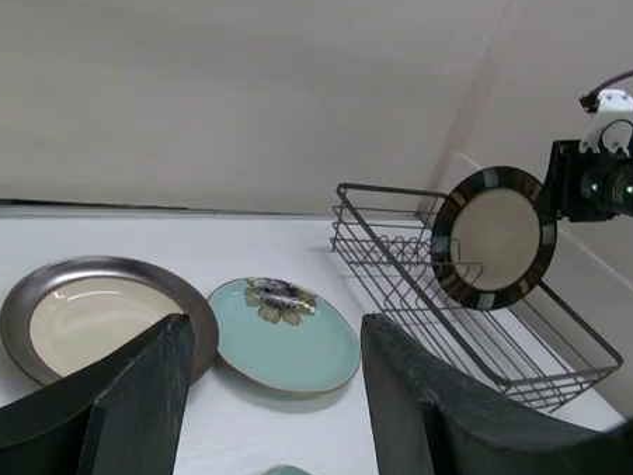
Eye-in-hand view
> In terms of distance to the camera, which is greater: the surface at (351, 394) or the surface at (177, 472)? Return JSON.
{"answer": "surface at (351, 394)"}
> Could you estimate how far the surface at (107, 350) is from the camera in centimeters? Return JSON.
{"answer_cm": 56.2}
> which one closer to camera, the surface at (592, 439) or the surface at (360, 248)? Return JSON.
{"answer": "surface at (592, 439)"}
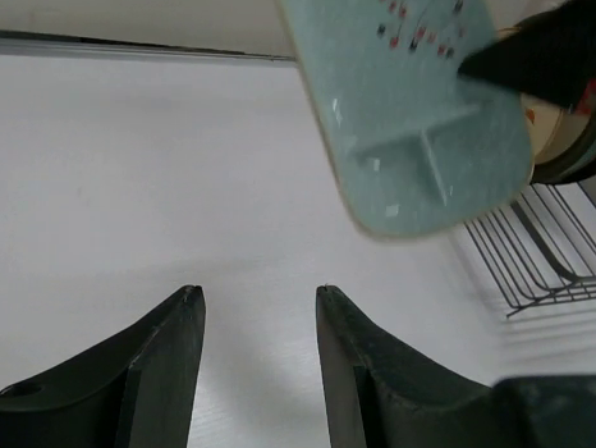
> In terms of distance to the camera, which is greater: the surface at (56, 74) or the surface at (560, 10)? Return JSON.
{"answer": "surface at (56, 74)"}
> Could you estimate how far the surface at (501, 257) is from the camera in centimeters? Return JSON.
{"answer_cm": 64.2}
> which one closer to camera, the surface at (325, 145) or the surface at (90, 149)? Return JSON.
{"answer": "surface at (325, 145)"}
